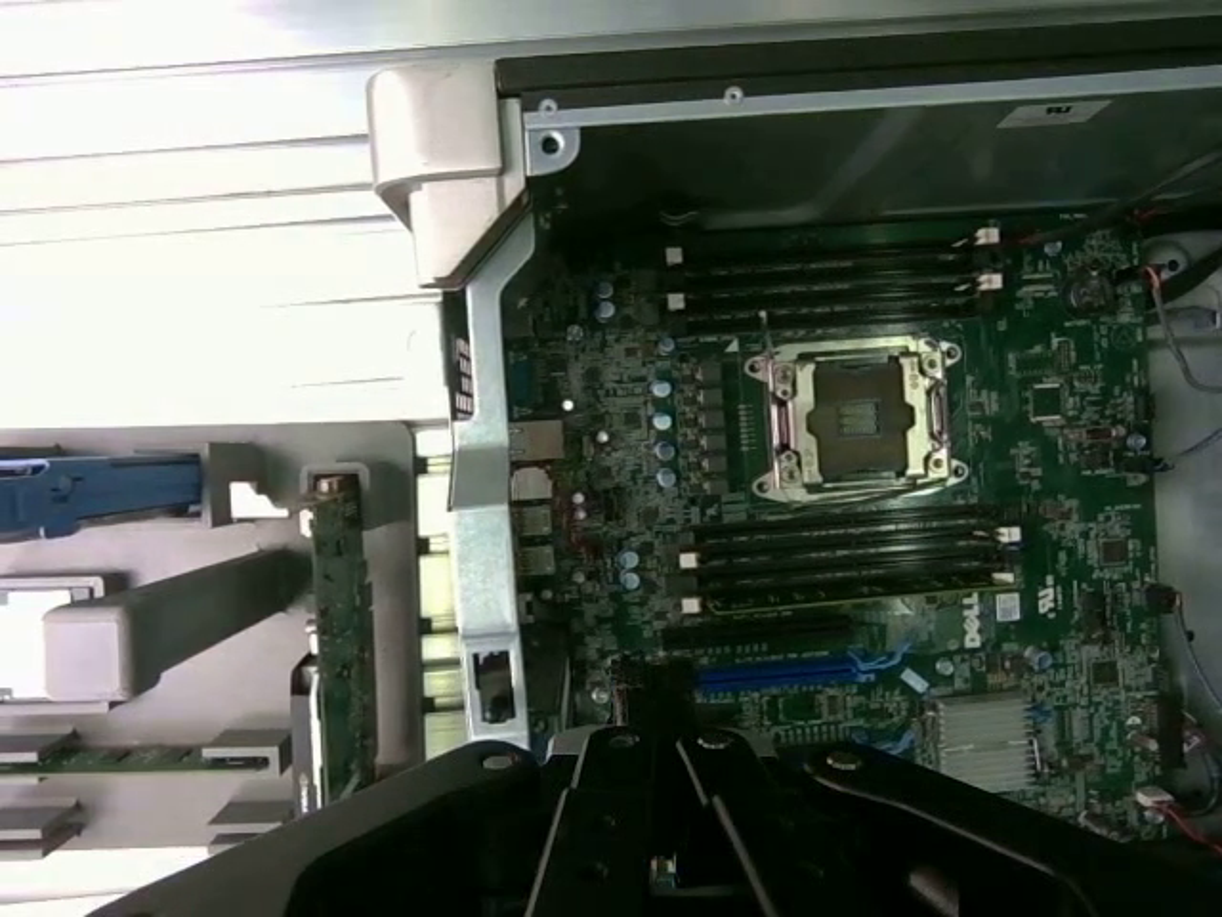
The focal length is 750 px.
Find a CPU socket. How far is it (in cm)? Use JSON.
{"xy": [860, 411], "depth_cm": 34.8}
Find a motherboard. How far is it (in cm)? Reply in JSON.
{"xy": [833, 467], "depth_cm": 34.9}
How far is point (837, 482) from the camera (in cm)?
34.9
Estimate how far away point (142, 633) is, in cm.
23.2
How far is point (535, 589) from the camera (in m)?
0.34
